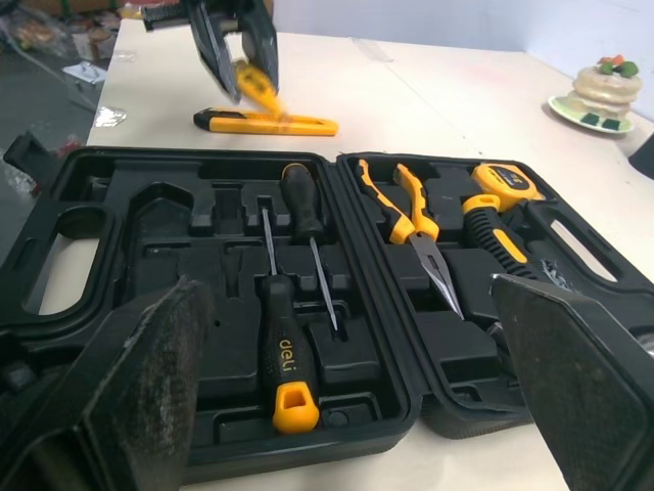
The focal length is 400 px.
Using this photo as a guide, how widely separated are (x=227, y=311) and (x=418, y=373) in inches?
3.87

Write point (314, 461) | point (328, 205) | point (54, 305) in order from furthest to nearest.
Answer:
point (328, 205) > point (54, 305) > point (314, 461)

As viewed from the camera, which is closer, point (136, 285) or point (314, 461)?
point (314, 461)

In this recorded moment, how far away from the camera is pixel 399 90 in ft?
1.78

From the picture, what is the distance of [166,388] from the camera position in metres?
0.07

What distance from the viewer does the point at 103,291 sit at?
7.75 inches

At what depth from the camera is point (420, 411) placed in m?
0.19

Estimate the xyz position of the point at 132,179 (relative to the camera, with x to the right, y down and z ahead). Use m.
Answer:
(-0.133, -0.045, 0.273)

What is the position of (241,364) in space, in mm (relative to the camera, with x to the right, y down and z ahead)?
(-38, 54, 181)

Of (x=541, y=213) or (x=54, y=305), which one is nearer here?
(x=54, y=305)

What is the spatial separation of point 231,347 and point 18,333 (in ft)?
0.29

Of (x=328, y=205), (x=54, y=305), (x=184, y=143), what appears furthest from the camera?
(x=184, y=143)

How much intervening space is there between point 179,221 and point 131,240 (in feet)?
0.11

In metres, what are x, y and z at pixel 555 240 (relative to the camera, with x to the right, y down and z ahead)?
(0.162, -0.003, 0.282)

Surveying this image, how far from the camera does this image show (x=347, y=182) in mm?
297

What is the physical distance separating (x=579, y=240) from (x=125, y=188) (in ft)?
1.07

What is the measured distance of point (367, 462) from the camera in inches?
6.93

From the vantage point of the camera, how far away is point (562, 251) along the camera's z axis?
0.28 m

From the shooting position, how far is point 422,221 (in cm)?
27.4

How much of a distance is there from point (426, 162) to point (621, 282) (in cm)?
16.5

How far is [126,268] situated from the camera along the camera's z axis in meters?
0.22

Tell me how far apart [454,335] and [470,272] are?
0.185ft

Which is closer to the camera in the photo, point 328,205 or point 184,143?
point 328,205
